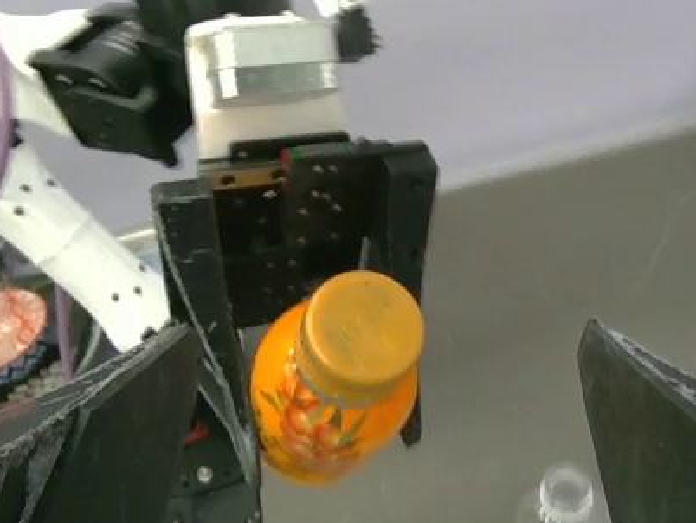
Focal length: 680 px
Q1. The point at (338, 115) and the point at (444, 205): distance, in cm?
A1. 62 centimeters

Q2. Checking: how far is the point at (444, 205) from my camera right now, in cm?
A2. 88 centimeters

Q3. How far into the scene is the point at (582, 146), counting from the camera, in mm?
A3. 935 millimeters

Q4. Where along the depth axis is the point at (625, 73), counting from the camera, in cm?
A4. 90 centimeters

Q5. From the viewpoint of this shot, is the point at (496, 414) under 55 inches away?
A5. yes

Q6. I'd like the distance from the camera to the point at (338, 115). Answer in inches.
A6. 11 inches

